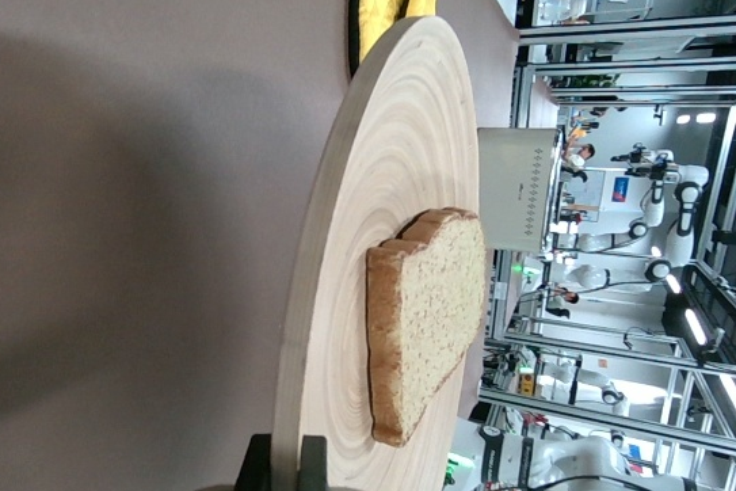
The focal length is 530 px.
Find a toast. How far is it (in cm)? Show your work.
Position in the image: (431, 315)
Endpoints: (425, 210), (425, 410)
Span in pixels = 410 − 210 = 200 px
Physical span ≈ 10.5 cm
Distance from the camera = focal length × physical span / span in pixels = 530 × 10.5 / 200 = 27.8 cm
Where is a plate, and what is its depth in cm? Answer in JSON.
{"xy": [385, 162], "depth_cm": 23.1}
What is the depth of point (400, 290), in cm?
23.6
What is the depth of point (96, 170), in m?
0.261
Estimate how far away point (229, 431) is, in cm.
40.5
